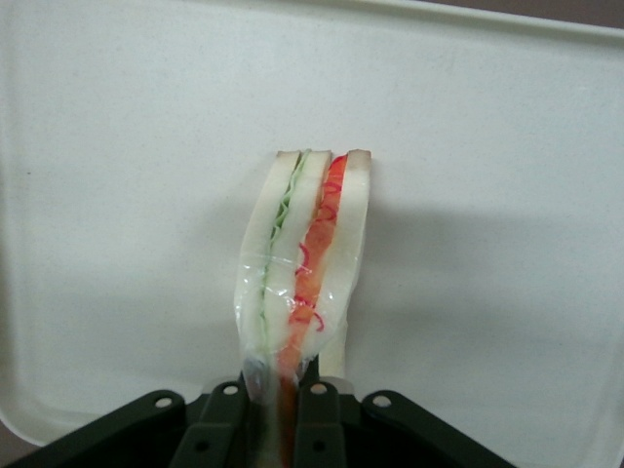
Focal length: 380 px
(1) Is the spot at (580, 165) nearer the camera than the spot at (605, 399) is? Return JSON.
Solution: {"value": true}
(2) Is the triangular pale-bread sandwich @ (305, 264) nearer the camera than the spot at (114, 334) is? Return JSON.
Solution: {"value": true}
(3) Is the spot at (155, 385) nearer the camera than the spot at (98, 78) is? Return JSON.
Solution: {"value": false}
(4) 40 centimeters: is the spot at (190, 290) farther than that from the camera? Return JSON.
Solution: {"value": false}
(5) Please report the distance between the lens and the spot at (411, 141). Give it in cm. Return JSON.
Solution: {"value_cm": 19.1}
